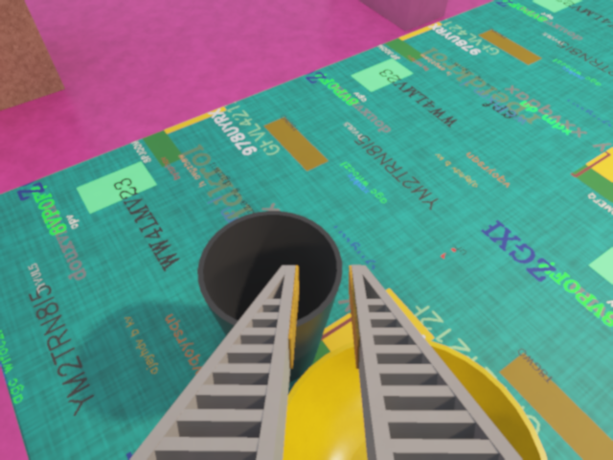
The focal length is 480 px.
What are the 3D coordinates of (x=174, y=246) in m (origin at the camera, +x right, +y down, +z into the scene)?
(-0.107, 0.014, 0.388)

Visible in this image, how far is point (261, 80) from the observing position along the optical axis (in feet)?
6.649

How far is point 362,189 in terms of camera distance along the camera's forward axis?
1.406 feet

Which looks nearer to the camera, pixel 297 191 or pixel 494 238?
pixel 494 238

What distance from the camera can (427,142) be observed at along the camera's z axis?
46.8cm

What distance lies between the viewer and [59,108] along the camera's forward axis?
6.231 ft

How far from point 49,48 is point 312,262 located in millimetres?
2369

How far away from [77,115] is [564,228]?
190.3 cm

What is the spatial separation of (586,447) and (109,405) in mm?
302

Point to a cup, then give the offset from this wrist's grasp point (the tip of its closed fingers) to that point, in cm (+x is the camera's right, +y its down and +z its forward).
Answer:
(257, 261), offset (-3.6, 0.7, 17.4)

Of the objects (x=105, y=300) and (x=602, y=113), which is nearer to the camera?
(x=105, y=300)

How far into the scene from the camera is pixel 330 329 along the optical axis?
34.3cm

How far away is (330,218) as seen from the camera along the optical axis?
0.407 m

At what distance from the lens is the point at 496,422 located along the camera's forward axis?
0.272 m

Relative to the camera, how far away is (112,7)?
7.886 feet

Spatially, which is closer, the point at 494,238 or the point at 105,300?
the point at 105,300

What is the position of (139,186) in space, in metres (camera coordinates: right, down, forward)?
(-0.150, -0.039, 0.429)

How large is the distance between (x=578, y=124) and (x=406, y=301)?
11.38 inches
